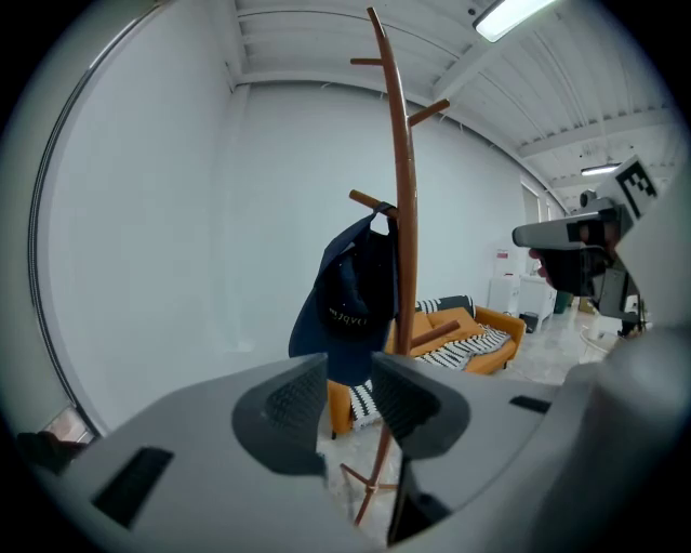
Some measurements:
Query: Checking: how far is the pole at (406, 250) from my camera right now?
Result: 23.1 cm
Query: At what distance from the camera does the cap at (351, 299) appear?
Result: 23.8 cm
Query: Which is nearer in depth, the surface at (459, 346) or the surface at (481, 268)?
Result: The surface at (459, 346)
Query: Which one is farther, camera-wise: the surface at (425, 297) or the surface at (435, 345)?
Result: The surface at (425, 297)
